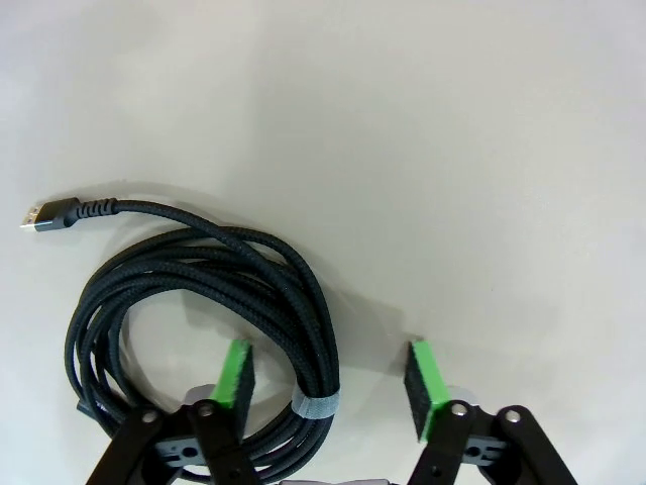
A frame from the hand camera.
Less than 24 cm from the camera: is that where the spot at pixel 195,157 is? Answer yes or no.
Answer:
yes
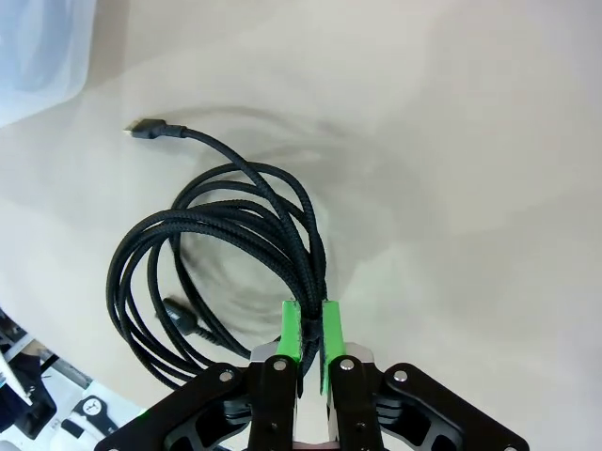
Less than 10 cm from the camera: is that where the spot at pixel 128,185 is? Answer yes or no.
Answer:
no
